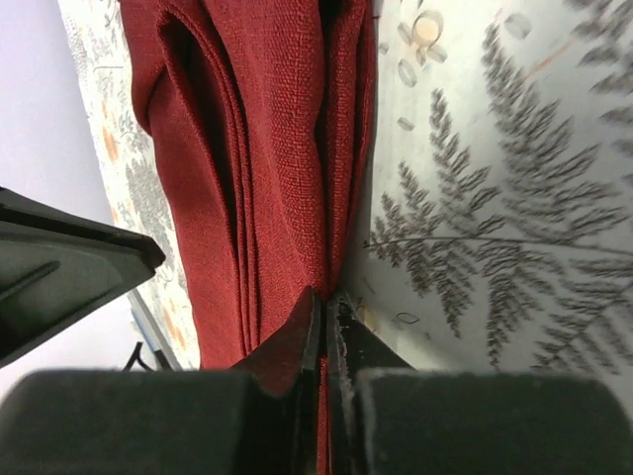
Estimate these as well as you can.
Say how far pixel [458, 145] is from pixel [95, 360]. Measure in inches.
Just about 33.2 in.
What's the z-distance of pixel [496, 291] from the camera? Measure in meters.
Around 0.098 m.
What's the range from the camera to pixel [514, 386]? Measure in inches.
Maybe 1.3 in.
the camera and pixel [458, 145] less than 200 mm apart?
Yes
